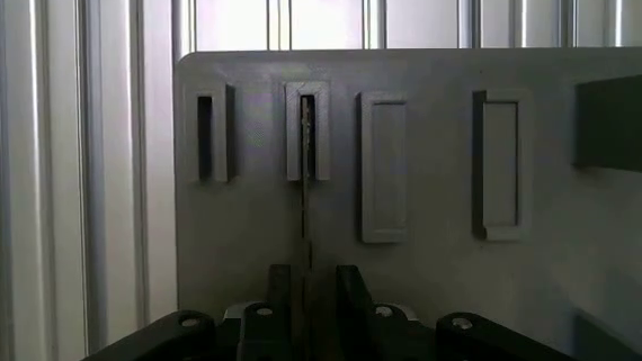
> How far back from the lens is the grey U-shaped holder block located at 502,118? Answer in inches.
6.7in
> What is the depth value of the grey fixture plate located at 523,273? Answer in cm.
17.8cm
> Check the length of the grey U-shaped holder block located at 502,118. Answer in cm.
5.8cm
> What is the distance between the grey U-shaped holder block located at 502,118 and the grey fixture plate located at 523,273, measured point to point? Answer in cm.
6.4cm
